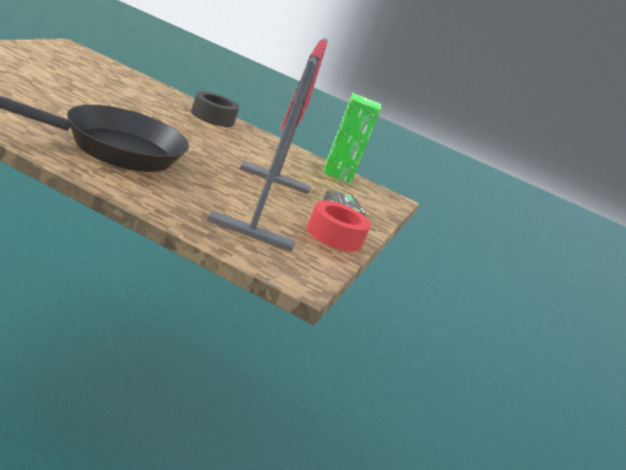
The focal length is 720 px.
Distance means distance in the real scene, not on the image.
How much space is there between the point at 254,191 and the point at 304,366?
3.160 feet

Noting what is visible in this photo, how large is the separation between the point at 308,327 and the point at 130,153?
4.346 ft

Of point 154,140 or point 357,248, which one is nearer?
point 357,248

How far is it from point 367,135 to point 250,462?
86.5 cm

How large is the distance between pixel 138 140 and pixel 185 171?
0.138 meters

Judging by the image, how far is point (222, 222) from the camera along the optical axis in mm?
1267

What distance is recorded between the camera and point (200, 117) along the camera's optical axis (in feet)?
5.828

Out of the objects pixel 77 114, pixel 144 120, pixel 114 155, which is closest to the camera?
pixel 114 155

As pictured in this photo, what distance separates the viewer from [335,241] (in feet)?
4.439

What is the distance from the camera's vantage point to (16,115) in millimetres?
1390

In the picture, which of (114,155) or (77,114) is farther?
(77,114)

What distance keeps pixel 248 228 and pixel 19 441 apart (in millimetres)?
801

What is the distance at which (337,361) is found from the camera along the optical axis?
7.811 ft

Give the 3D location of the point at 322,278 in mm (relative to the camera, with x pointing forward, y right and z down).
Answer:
(1227, 16, 74)

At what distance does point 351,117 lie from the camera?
168.2 cm

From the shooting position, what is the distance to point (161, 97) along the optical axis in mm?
1828

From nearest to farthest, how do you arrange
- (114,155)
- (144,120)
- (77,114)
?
(114,155) → (77,114) → (144,120)

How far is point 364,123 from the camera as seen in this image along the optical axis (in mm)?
1684

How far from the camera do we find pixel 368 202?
166.5 centimetres

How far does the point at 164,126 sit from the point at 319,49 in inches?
16.37

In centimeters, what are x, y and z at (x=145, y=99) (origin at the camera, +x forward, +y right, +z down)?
(177.3, -41.3, -33.6)

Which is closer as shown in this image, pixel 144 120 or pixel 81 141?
pixel 81 141

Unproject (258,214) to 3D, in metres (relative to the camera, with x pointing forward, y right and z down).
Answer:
(1.265, -0.095, -0.036)
